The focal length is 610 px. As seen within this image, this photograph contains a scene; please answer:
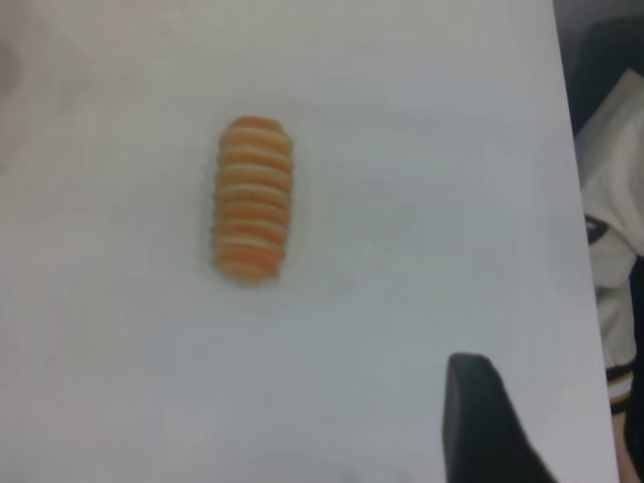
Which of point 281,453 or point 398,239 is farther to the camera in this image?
point 398,239

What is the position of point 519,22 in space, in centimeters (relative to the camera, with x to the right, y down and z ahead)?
(20.9, -23.0, 63.5)

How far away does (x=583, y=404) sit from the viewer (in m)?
0.495

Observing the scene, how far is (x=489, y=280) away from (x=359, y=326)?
122mm

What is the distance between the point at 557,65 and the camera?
0.620 meters

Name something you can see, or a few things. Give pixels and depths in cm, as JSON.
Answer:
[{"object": "bread", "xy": [253, 196], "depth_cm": 48.0}]

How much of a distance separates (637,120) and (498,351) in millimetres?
266

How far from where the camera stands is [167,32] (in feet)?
1.892

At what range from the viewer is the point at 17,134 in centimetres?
51.9

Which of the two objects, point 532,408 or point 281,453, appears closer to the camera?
point 281,453

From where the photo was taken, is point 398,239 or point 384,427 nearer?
point 384,427

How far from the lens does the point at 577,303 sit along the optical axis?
526mm

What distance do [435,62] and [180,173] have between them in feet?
0.892

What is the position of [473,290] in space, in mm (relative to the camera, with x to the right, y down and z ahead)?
(132, 37, 518)

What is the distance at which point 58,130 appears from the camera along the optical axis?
52.5 centimetres

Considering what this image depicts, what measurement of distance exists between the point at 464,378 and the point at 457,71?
539 mm

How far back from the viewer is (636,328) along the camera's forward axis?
0.694m

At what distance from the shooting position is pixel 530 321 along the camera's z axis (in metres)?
0.515
